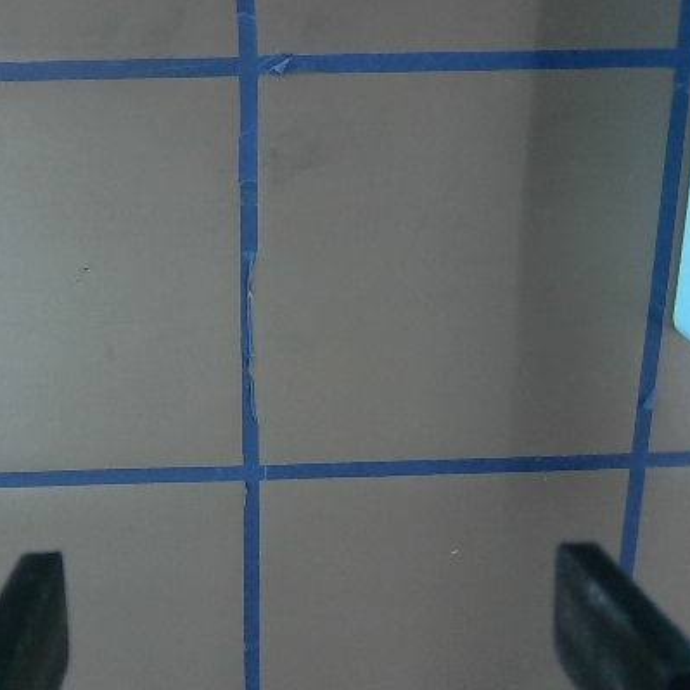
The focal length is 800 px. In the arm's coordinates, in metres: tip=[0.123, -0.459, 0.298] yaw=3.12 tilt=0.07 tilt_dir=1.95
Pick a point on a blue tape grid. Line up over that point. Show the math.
Blue tape grid: at (682, 59)
Where the gripper would land: (252, 281)
Gap right in the image ≈ 0.235 m
Gap up in the image ≈ 0.119 m
Image right, in the arm's axes = (cos(yaw), sin(yaw)) = (cos(3.12), sin(3.12)) = (-1.000, 0.022)
Image up, in the arm's axes = (-sin(yaw), cos(yaw)) = (-0.022, -1.000)
Move = gap right * image right + gap up * image up = 0.235 * (-1.000, 0.022) + 0.119 * (-0.022, -1.000) = (-0.238, -0.114) m
Target = tip + move = (0.123, -0.459) + (-0.238, -0.114) = (-0.115, -0.573) m
Distance to move = sqrt((-0.238)^2 + (-0.114)^2) = 0.264 m
Lined up already (within 0.02 m)? 0.264 >= 0.02, so no
